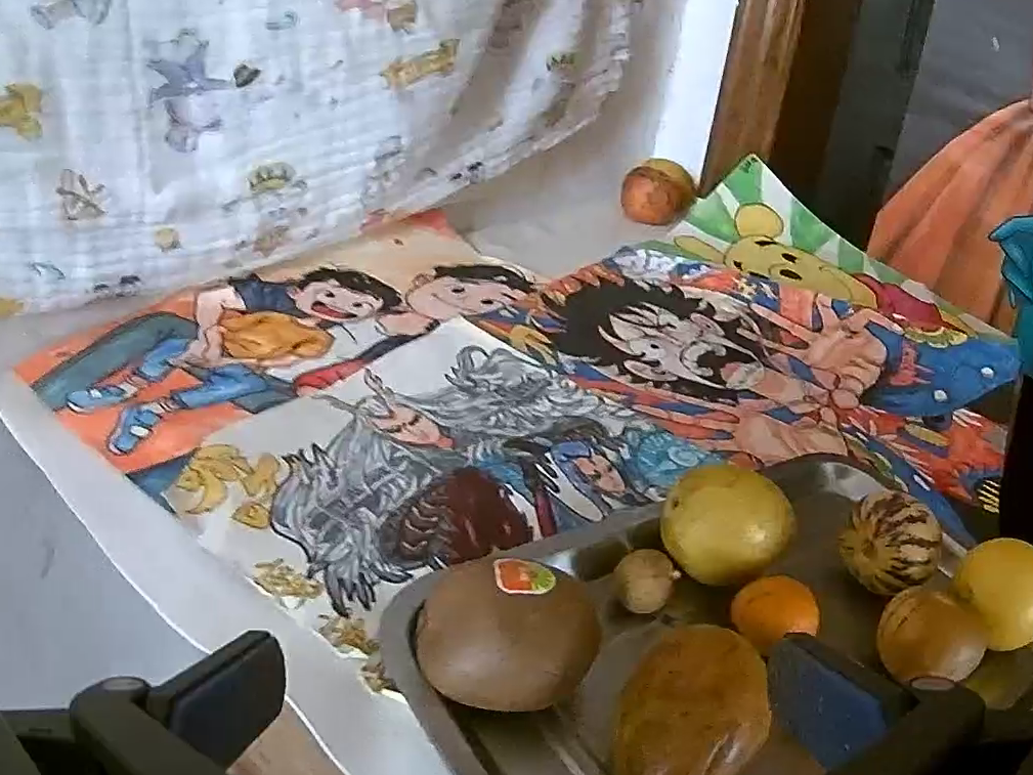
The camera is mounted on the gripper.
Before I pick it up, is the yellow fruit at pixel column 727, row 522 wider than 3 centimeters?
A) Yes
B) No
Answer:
A)
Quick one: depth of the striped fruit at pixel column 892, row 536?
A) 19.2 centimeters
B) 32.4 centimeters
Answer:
B)
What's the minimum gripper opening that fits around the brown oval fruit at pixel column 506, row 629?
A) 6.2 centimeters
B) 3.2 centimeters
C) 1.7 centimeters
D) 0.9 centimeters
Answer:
A)
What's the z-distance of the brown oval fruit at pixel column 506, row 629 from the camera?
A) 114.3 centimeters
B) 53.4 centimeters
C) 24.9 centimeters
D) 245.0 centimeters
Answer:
C)
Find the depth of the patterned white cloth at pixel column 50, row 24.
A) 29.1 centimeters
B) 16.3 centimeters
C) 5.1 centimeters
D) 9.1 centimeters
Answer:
A)
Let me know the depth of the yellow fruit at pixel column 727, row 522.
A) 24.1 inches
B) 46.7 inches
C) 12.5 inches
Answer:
C)
